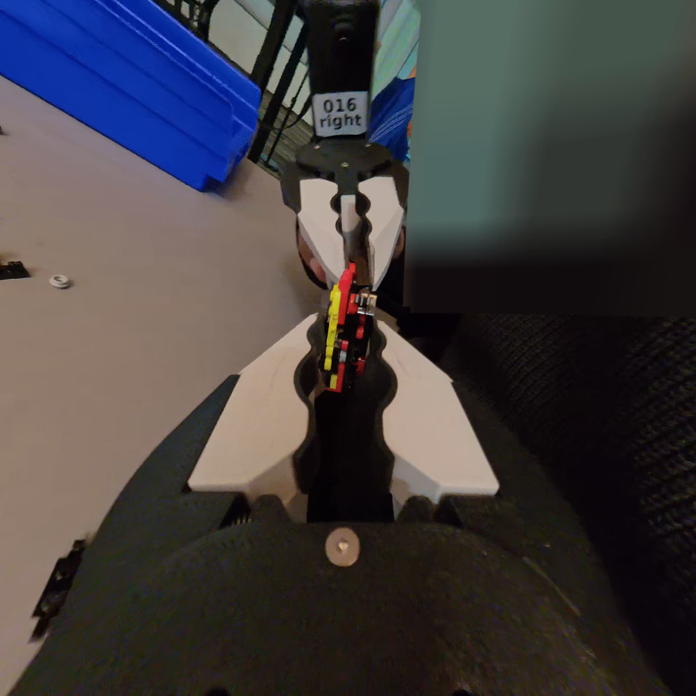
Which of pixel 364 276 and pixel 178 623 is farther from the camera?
pixel 364 276

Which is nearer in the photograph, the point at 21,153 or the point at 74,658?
the point at 74,658

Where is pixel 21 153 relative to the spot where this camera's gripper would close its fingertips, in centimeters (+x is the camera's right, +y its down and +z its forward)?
(-24.7, -13.3, 6.8)

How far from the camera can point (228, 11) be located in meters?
3.710

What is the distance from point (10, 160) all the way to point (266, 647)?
339mm

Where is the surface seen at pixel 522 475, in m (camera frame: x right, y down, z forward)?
(0.039, 0.029, 0.066)

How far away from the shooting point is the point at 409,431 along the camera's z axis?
7.6cm

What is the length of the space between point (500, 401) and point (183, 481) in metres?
0.183

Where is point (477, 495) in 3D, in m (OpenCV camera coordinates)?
(0.028, 0.032, 0.063)

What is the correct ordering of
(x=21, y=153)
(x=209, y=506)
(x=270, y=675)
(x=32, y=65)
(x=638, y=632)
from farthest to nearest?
1. (x=32, y=65)
2. (x=21, y=153)
3. (x=638, y=632)
4. (x=209, y=506)
5. (x=270, y=675)

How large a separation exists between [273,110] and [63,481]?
7.929 feet

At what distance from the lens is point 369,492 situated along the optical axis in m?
0.182

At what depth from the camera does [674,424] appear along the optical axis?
0.360ft

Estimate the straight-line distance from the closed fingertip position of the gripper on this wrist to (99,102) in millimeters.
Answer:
346

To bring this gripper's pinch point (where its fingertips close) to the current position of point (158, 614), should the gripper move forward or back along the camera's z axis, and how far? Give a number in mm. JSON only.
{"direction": "back", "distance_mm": 110}

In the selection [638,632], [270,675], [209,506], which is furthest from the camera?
[638,632]

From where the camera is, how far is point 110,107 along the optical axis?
281 mm

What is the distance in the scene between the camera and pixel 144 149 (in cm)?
30.7

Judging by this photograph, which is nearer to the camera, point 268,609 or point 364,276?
point 268,609

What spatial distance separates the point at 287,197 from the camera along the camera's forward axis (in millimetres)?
186

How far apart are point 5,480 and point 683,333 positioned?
0.275m

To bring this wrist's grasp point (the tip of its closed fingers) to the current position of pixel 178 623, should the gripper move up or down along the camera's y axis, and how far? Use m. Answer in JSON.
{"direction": "down", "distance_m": 0.054}

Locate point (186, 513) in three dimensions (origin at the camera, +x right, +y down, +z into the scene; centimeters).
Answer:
(-3.2, 3.3, 5.9)

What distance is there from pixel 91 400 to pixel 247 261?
201 millimetres

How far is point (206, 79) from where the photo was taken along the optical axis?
40.9 centimetres

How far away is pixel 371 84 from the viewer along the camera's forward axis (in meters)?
0.202
